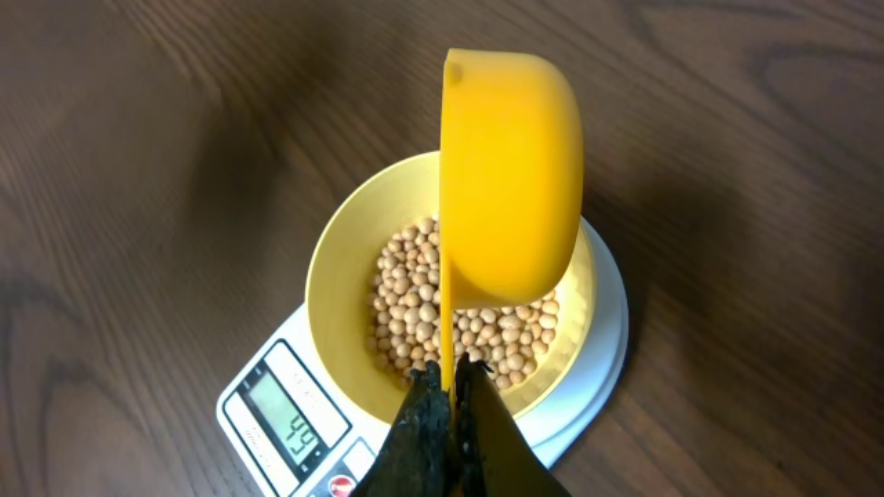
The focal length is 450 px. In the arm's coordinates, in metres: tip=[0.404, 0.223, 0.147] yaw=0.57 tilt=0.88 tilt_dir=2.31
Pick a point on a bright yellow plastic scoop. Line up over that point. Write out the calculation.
Bright yellow plastic scoop: pixel (511, 171)
Spot straight below the gripper: (498, 437)
Error right in the image ~ 0.019 m
Error up in the image ~ 0.045 m
Image right, in the arm's axes = (cos(yaw), sin(yaw)) = (cos(0.57), sin(0.57)) = (0.842, 0.540)
Image up, in the arm's axes = (-sin(yaw), cos(yaw)) = (-0.540, 0.842)
Move = error right * image right + error up * image up = 0.019 * (0.842, 0.540) + 0.045 * (-0.540, 0.842) = (-0.008, 0.048) m
New position = tip + move = (0.404, 0.223) + (-0.008, 0.048) = (0.396, 0.271) m
Length of the move = sqrt((-0.008)**2 + 0.048**2) = 0.049 m
Lined up before moving (within 0.02 m)? 0.049 >= 0.02, so no
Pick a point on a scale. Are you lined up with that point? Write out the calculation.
Scale: pixel (305, 436)
Spot straight below the gripper: (498, 437)
Error right in the image ~ -0.099 m
Error up in the image ~ -0.001 m
Image right, in the arm's axes = (cos(yaw), sin(yaw)) = (cos(0.57), sin(0.57)) = (0.842, 0.540)
Image up, in the arm's axes = (-sin(yaw), cos(yaw)) = (-0.540, 0.842)
Move = error right * image right + error up * image up = -0.099 * (0.842, 0.540) + (-0.001) * (-0.540, 0.842) = (-0.083, -0.054) m
New position = tip + move = (0.404, 0.223) + (-0.083, -0.054) = (0.321, 0.169) m
Length of the move = sqrt((-0.083)**2 + (-0.054)**2) = 0.099 m
Lined up (within 0.02 m)? 0.099 >= 0.02, so no
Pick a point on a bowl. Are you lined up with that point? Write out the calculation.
Bowl: pixel (394, 199)
Spot straight below the gripper: (498, 437)
Error right in the image ~ -0.038 m
Error up in the image ~ 0.102 m
Image right, in the arm's axes = (cos(yaw), sin(yaw)) = (cos(0.57), sin(0.57)) = (0.842, 0.540)
Image up, in the arm's axes = (-sin(yaw), cos(yaw)) = (-0.540, 0.842)
Move = error right * image right + error up * image up = -0.038 * (0.842, 0.540) + 0.102 * (-0.540, 0.842) = (-0.087, 0.065) m
New position = tip + move = (0.404, 0.223) + (-0.087, 0.065) = (0.317, 0.288) m
Length of the move = sqrt((-0.087)**2 + 0.065**2) = 0.109 m
Lined up (within 0.02 m)? 0.109 >= 0.02, so no
